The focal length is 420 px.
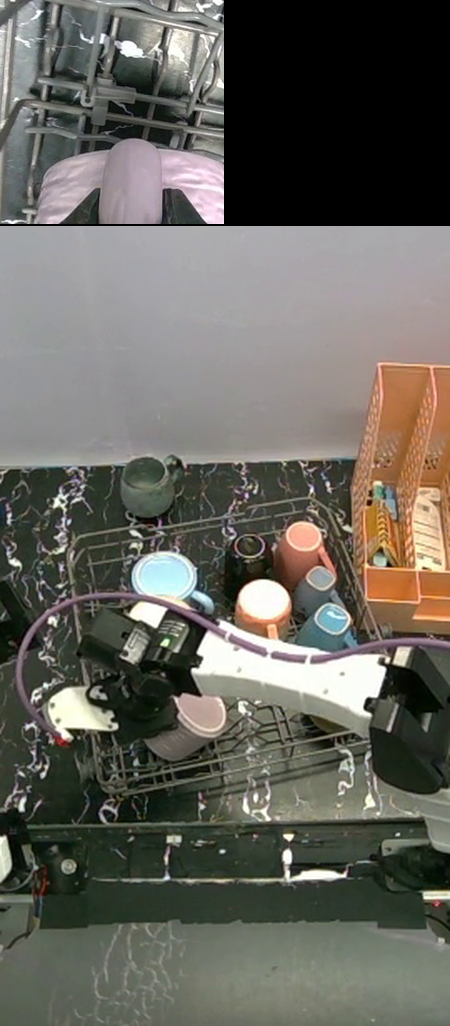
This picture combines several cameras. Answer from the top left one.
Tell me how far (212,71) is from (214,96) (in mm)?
15

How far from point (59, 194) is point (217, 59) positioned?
12.5 centimetres

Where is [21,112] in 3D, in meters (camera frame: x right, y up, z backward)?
(-0.051, -0.001, -0.246)

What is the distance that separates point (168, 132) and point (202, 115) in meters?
0.022

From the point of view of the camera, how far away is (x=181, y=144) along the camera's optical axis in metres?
0.251

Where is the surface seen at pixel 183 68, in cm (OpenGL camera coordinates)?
(4.0, 2.4, -23.6)

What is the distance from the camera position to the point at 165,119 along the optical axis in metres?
0.246

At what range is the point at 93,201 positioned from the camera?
12.5 centimetres

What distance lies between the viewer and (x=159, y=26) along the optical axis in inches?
8.98

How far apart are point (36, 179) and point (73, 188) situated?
11.0 centimetres

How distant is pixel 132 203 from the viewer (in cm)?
11.6

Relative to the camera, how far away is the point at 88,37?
0.755ft

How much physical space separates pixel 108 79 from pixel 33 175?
0.248 ft

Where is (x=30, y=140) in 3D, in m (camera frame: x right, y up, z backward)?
(-0.047, -0.017, -0.253)

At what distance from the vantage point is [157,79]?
0.237 meters

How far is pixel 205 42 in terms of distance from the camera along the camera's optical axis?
0.230 m

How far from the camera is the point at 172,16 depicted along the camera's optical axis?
0.225 metres

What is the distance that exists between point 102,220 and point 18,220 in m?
0.172
